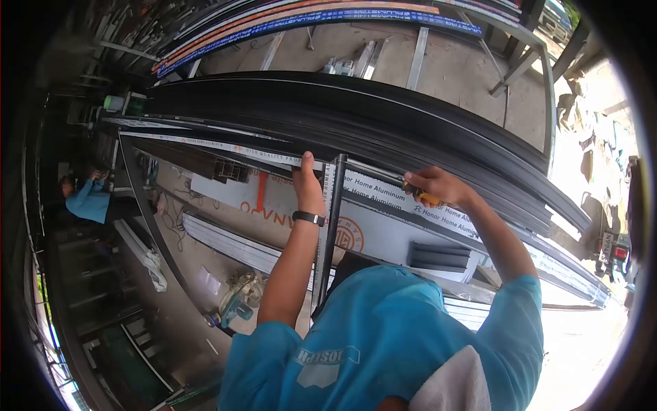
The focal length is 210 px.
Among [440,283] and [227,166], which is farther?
[227,166]

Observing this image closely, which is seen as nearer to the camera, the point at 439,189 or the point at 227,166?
the point at 439,189

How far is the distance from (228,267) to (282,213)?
4.645ft

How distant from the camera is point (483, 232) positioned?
12.31 inches

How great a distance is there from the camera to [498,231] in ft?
0.895

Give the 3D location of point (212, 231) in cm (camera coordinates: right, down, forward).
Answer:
(-100.9, 17.9, 172.0)

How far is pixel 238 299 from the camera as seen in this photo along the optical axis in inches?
53.96

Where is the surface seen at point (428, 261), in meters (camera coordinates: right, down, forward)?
(0.317, 0.154, 0.572)

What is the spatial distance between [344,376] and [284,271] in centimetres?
23.7

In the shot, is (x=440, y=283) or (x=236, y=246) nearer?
(x=440, y=283)

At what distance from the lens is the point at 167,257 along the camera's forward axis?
1.360 metres

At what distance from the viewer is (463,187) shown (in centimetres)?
33.1

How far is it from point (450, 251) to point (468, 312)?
0.978 meters

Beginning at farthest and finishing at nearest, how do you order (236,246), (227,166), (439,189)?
(236,246), (227,166), (439,189)

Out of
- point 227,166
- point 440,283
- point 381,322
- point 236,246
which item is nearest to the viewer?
point 381,322

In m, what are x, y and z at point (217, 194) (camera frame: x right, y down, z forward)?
(-0.449, -0.070, 0.807)

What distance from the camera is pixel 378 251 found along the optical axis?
65.0cm

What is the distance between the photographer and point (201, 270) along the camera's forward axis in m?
1.870

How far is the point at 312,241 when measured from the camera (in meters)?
0.435

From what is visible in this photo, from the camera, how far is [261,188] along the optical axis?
0.729m

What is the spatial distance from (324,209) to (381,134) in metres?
0.257

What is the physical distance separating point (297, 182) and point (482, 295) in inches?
27.73

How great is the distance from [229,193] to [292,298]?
57.1 centimetres
